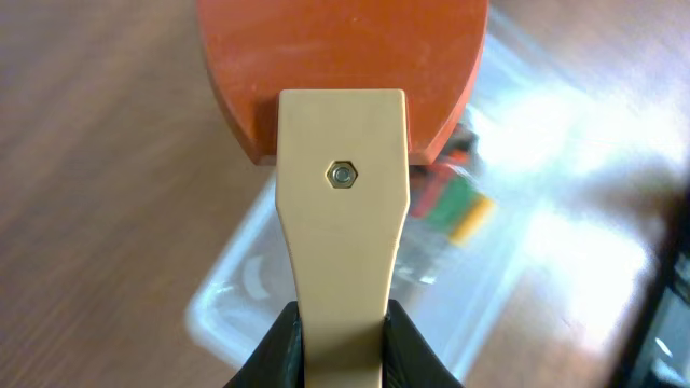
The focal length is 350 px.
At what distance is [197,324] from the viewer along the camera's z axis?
216mm

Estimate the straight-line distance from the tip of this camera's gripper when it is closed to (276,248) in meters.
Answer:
0.238

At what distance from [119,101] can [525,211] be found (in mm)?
419

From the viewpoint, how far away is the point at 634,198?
422mm

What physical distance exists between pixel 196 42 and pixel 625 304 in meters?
0.547

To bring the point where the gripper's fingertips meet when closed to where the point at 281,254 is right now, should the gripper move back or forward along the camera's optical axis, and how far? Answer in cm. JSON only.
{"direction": "forward", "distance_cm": 22.9}

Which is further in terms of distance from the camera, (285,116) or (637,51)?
(637,51)

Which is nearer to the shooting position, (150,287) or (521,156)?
(150,287)

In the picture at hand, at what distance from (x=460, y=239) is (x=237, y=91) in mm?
281

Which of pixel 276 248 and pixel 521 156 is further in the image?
pixel 521 156

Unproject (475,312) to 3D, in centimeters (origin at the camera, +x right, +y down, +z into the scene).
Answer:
(13.6, 12.2, 36.4)

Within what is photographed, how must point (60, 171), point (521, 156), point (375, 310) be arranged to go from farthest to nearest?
point (521, 156)
point (60, 171)
point (375, 310)

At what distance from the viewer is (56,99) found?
29.5 cm

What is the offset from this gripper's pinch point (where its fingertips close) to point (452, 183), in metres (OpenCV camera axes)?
(0.100, -0.044, 0.230)

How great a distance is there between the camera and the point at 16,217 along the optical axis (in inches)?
11.09

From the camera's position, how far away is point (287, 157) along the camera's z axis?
8.4cm

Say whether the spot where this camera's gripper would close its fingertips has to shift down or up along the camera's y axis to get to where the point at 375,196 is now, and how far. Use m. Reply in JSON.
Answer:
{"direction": "up", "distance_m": 0.033}

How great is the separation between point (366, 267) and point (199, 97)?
29.5cm

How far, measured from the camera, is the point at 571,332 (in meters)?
0.388

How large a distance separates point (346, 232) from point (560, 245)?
15.59 inches

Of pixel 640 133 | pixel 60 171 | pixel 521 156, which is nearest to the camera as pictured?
pixel 60 171

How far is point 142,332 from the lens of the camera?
0.967ft

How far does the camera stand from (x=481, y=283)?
0.367m

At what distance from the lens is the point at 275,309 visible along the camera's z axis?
32.0 centimetres

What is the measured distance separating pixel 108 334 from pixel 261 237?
14.7 cm

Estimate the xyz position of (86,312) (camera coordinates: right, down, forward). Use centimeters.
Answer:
(-21.5, 9.7, 28.7)

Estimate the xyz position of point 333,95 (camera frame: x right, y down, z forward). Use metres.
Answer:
(-0.003, -0.025, 0.086)
